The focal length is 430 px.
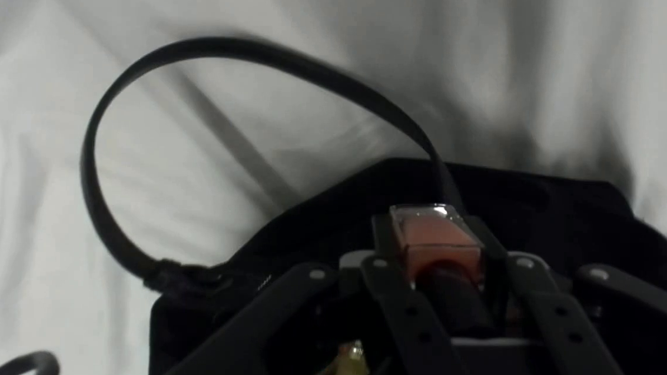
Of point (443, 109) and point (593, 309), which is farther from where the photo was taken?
point (443, 109)

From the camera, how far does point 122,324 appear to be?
14.92 inches

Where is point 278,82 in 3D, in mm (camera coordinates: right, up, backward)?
(-33, 64, -263)

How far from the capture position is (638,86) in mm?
242

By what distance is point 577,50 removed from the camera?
0.236m

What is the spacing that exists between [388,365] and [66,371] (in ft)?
1.454

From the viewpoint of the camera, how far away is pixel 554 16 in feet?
0.750

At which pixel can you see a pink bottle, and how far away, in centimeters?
[435,232], 14.8 centimeters

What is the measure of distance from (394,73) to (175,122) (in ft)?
0.468

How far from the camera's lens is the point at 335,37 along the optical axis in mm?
246

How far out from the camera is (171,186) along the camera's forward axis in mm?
306

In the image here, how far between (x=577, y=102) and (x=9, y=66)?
34.4 centimetres

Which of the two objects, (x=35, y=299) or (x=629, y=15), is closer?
(x=629, y=15)

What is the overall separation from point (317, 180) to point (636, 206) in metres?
0.212

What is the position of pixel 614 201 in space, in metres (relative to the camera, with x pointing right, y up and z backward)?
(0.173, -0.009, -0.260)

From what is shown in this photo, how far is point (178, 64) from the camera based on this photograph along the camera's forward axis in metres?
0.262

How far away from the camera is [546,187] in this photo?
10.25 inches

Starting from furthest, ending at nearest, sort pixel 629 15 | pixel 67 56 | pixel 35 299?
1. pixel 35 299
2. pixel 67 56
3. pixel 629 15
